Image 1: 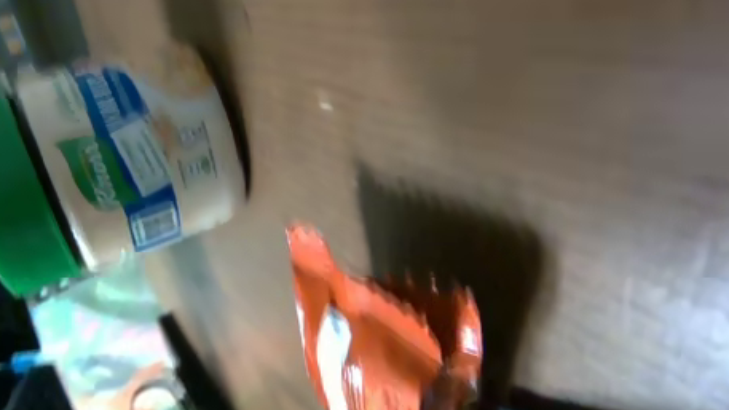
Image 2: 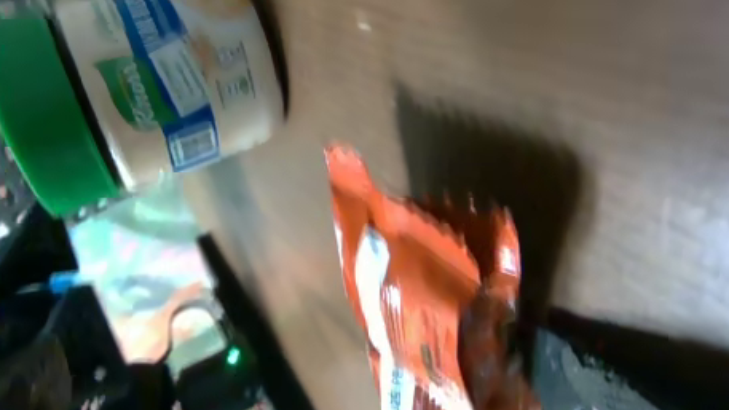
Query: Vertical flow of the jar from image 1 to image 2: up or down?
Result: up
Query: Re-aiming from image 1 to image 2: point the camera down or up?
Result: down
